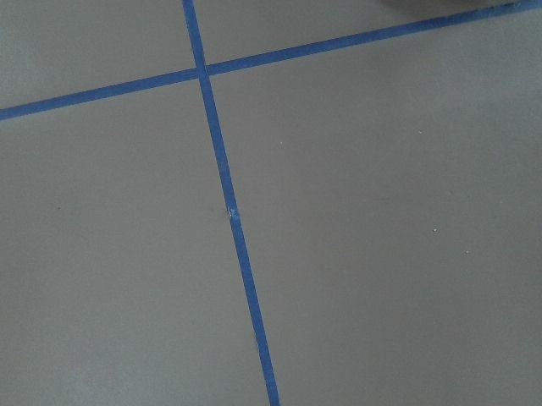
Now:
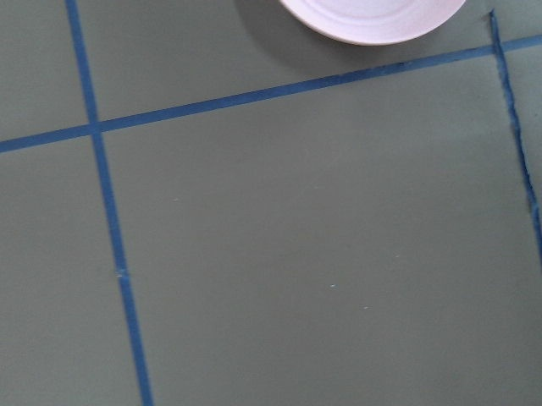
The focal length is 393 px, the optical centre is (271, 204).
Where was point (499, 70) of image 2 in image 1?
out of view
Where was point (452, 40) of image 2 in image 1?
out of view
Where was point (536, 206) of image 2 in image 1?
out of view
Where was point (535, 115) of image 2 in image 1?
out of view
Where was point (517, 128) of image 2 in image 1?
out of view
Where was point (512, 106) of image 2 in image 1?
out of view
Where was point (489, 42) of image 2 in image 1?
out of view
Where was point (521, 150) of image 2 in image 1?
out of view
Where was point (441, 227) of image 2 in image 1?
out of view
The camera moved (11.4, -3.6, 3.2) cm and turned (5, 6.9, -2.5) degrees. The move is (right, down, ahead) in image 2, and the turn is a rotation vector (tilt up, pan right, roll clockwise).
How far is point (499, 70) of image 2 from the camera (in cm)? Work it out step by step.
In image 1: out of view, so can't triangulate
Depth ≈ 40.1 cm
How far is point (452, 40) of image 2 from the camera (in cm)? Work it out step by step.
In image 1: out of view, so can't triangulate
Depth ≈ 39.5 cm
